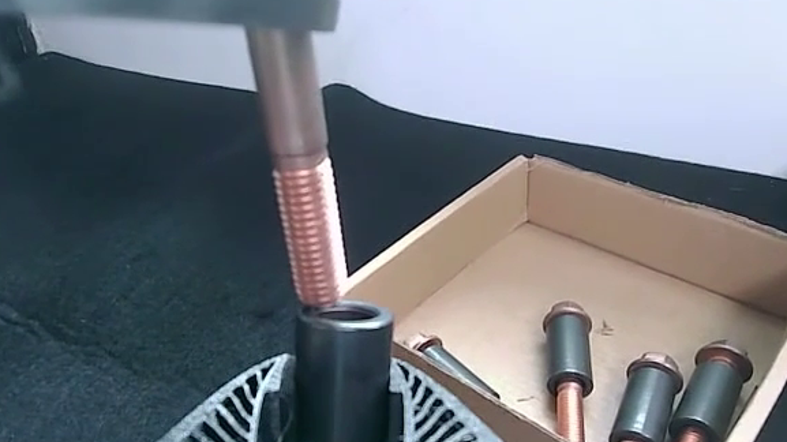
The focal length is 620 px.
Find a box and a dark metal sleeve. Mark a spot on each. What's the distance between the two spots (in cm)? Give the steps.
Box: pixel (670, 274), depth ~ 31.5 cm
Dark metal sleeve: pixel (343, 339), depth ~ 11.5 cm
Gap across the image ~ 16.4 cm
Depth gap = 31.5 - 11.5 = 20.0 cm
Straight-line distance = sqrt(gap across the image**2 + depth gap**2) = sqrt(16.4**2 + 20.0**2) = 25.9 cm
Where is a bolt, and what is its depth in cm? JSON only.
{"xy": [566, 322], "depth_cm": 27.6}
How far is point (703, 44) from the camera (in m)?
0.364
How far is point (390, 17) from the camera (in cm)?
44.7
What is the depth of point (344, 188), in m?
0.414
